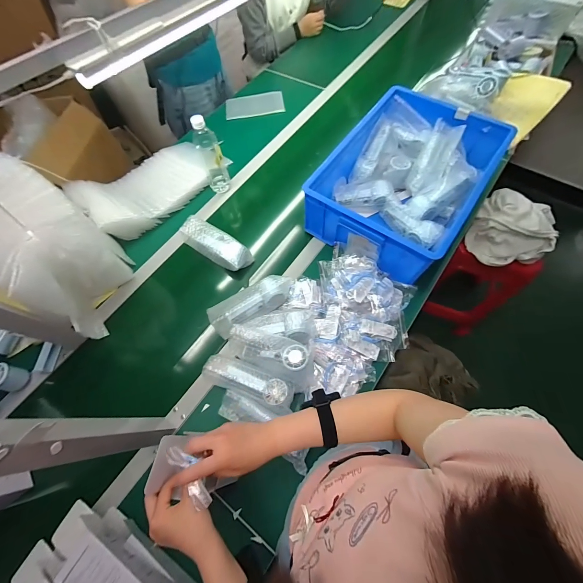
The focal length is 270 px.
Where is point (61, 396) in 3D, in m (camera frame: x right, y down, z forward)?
(-0.643, 0.293, 0.740)

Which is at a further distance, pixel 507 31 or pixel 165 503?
pixel 507 31

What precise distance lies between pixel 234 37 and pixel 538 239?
5.684 feet

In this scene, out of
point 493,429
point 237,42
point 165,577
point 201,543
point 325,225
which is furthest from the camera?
point 237,42

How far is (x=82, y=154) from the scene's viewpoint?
120.4cm

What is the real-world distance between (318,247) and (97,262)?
541mm

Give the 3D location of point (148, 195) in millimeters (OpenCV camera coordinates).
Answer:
(-436, -291, 819)

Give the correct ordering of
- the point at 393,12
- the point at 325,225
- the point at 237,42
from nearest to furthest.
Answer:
the point at 325,225 → the point at 393,12 → the point at 237,42

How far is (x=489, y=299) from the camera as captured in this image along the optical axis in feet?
4.244

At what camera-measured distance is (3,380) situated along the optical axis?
0.599m

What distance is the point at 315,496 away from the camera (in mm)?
366

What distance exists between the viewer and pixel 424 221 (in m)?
0.721

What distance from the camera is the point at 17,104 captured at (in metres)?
0.950

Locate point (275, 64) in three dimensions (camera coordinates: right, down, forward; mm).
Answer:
(-75, -1038, 1256)

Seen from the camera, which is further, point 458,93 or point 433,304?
point 433,304

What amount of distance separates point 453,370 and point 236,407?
102.6 cm

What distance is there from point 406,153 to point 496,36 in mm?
637

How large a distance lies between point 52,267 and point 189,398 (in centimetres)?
38.3

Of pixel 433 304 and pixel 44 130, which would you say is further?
pixel 433 304

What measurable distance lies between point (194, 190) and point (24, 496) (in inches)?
32.73

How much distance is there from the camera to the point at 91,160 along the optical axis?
48.99 inches

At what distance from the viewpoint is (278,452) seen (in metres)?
0.378

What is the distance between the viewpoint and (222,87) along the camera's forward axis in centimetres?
108.8
